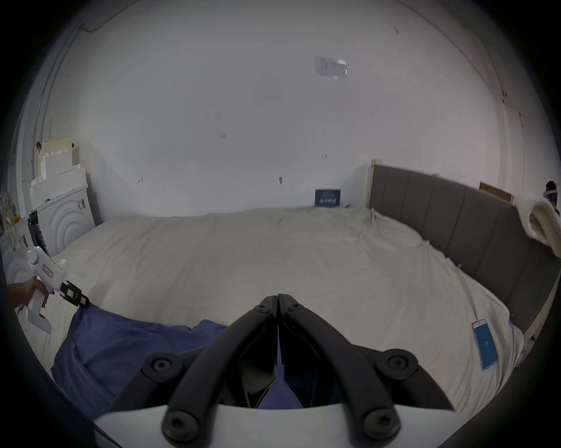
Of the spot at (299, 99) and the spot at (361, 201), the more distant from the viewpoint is the spot at (361, 201).
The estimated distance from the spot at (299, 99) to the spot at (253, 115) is 0.293 m.
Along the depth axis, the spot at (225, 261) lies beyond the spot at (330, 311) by 0.174 m.
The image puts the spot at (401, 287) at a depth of 0.355 m.
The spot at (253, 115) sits 0.815 m from the camera.
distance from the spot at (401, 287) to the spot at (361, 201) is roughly 0.843 m
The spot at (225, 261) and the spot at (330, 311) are 0.343 m apart.
